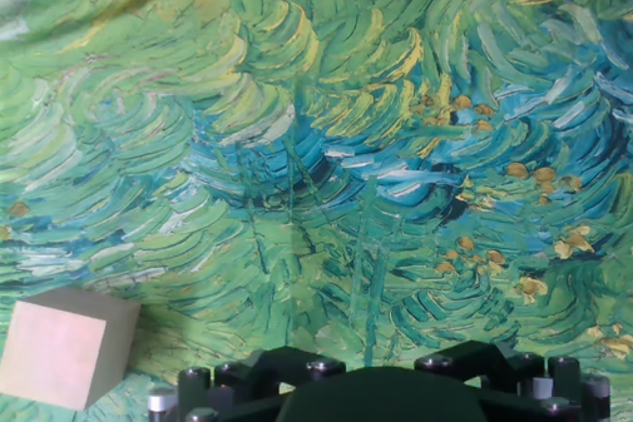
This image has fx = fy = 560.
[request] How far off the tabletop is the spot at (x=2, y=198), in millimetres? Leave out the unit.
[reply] 0
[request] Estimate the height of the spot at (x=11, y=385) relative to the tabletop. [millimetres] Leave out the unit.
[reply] 61
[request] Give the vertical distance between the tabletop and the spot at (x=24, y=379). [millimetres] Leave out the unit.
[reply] 60
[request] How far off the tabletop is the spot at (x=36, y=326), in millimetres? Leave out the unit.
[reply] 58
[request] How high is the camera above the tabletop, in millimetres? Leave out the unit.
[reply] 418
